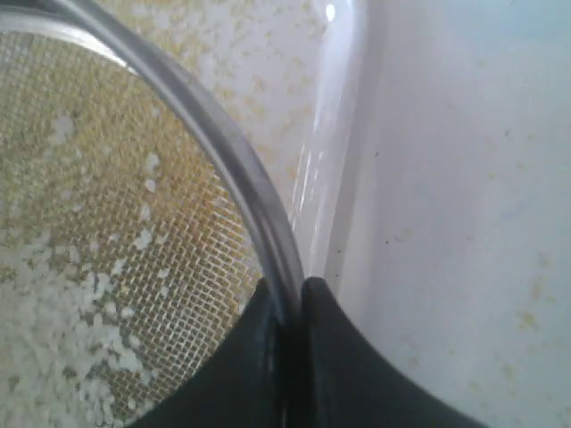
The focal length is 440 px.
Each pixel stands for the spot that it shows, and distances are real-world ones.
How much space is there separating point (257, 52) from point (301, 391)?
0.142 metres

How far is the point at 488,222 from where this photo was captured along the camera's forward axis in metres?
0.175

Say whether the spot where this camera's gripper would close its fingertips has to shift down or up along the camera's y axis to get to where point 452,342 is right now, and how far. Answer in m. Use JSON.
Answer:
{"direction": "down", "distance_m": 0.026}

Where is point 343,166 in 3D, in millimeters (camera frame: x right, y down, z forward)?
(25, -12, 186)

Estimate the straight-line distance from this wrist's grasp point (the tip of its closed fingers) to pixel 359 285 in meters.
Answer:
0.071

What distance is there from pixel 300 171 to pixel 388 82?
52 millimetres

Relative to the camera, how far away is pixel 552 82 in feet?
0.560

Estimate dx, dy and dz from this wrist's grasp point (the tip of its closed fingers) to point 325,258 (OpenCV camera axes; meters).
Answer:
(0.016, -0.007, 0.067)

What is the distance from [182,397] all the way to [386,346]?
5.22 inches

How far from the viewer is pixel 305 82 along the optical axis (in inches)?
7.34

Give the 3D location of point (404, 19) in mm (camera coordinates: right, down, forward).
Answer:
(49, -72, 181)

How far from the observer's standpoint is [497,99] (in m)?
0.174

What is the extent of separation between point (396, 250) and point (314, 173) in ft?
0.153

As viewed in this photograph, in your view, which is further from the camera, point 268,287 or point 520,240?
point 520,240

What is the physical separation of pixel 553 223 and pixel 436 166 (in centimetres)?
4.8

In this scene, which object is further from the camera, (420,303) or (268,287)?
(420,303)

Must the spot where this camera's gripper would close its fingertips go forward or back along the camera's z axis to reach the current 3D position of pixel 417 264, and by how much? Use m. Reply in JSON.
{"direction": "forward", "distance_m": 0.060}

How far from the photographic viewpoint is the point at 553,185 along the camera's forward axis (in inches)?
6.73

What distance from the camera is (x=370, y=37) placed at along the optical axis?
0.601 ft

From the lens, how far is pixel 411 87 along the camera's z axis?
18.1 centimetres

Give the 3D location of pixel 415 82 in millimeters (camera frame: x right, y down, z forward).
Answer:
(53, -46, 180)

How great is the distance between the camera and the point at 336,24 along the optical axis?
184 mm

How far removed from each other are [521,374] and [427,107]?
4.38 inches

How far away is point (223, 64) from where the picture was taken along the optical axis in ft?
0.632

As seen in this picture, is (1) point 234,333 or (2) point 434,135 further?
(2) point 434,135
